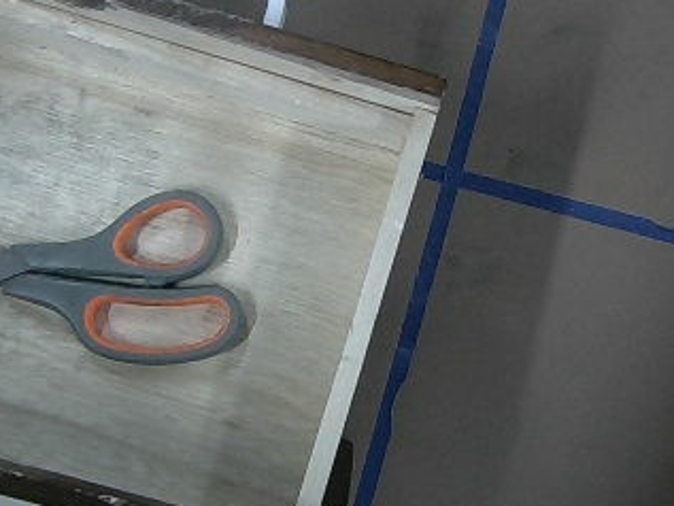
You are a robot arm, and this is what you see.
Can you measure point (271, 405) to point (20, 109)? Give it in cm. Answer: 17.7
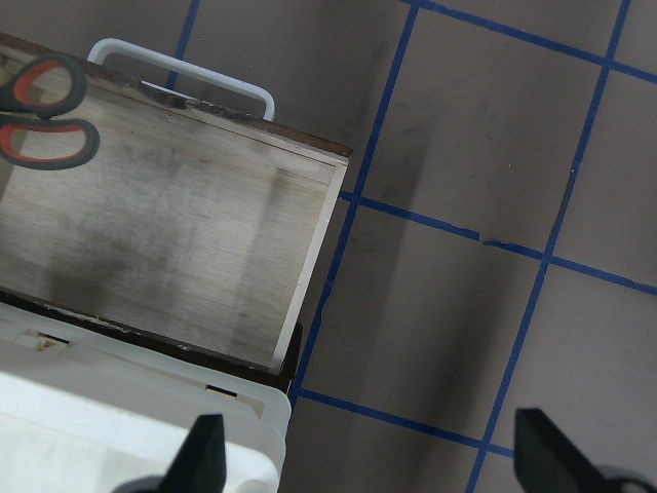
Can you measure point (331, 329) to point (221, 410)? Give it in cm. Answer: 27.3
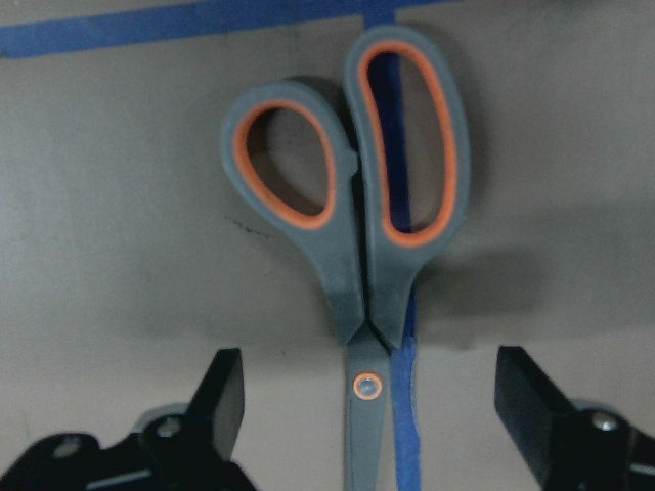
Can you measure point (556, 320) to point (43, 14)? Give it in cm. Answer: 20.1
